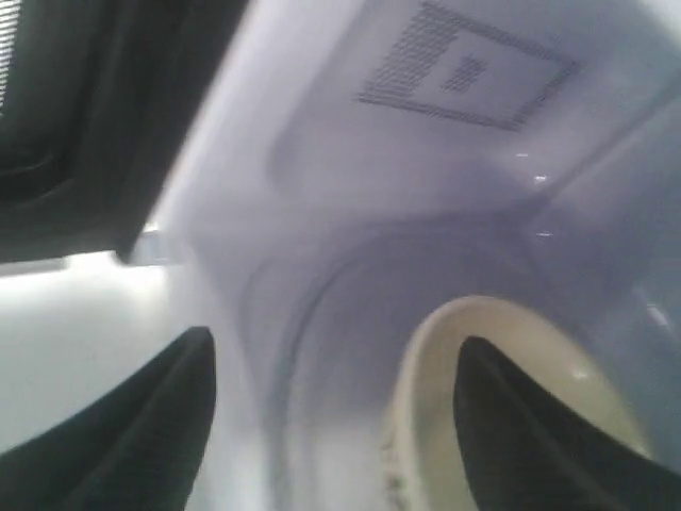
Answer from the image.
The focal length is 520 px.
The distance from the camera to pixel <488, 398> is 9.9 cm.
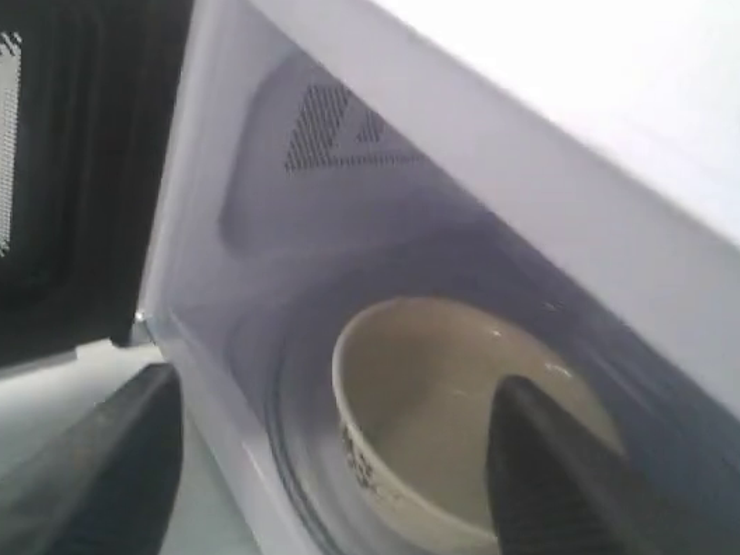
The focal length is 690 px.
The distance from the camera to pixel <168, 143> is 27.1 cm.
